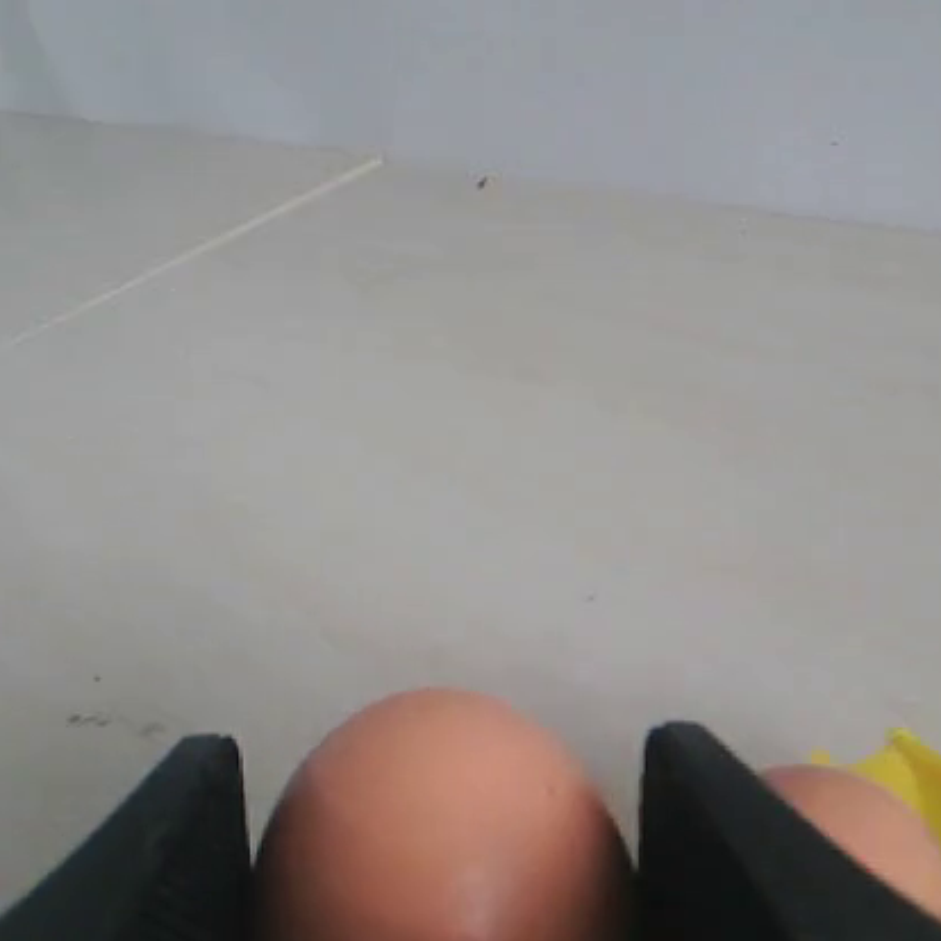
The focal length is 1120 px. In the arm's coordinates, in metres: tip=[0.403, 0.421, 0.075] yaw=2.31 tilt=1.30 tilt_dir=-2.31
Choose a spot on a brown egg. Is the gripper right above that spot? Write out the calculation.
Brown egg: at (451, 883)
Spot straight below the gripper: (440, 813)
Offset right in the image ≈ 0.003 m
Offset up in the image ≈ -0.015 m
Image right, in the arm's axes = (cos(yaw), sin(yaw)) = (cos(2.31), sin(2.31)) = (-0.674, 0.739)
Image up, in the arm's axes = (-sin(yaw), cos(yaw)) = (-0.739, -0.674)
Move = offset right × image right + offset up × image up = 0.003 × (-0.674, 0.739) + (-0.015) × (-0.739, -0.674) = (0.009, 0.012) m
New position = tip + move = (0.403, 0.421) + (0.009, 0.012) = (0.412, 0.433) m
Length of the move = √(0.009² + 0.012²) = 0.015 m
Lined up (within 0.02 m)? 0.015 < 0.02, so yes
